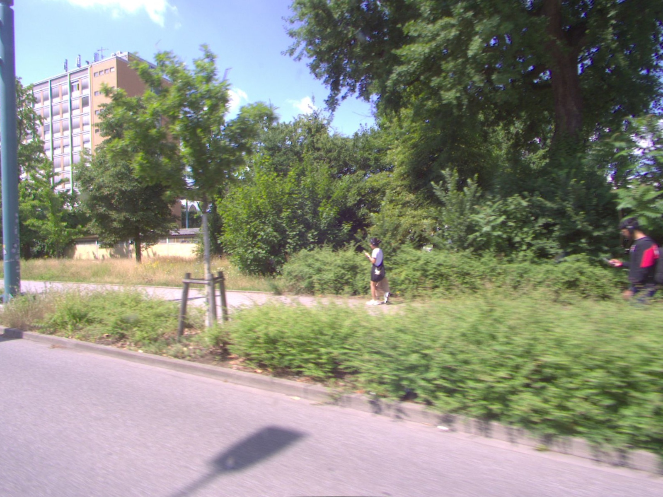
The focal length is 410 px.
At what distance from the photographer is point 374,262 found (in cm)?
986

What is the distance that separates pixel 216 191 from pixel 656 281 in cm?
612

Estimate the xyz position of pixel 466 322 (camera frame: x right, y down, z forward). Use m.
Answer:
(1.46, 0.77, 4.36)

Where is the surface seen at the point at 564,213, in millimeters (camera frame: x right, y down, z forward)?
(5643, -802, 9795)

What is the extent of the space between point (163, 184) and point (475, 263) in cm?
711

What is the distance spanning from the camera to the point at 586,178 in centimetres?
1048

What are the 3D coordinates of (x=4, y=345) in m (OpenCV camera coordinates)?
(-5.70, 1.62, 7.13)

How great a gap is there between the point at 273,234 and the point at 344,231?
3.99 metres

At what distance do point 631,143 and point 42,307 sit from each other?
12.8 meters

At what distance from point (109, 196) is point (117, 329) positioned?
2324 centimetres

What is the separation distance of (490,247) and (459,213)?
114cm

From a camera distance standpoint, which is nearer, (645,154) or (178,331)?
(178,331)

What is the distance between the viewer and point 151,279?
1717 centimetres

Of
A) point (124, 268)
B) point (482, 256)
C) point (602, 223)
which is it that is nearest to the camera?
point (602, 223)

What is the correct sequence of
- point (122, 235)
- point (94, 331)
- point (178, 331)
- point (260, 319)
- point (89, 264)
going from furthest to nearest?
point (122, 235), point (89, 264), point (178, 331), point (94, 331), point (260, 319)

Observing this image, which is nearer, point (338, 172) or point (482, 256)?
point (482, 256)

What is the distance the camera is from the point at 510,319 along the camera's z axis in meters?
3.94

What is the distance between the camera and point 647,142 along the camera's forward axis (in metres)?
8.29

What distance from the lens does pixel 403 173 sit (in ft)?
69.4

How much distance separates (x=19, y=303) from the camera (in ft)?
28.4

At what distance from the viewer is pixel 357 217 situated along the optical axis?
75.8 feet

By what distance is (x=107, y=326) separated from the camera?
6.98 meters

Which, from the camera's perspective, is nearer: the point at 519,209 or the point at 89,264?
the point at 519,209
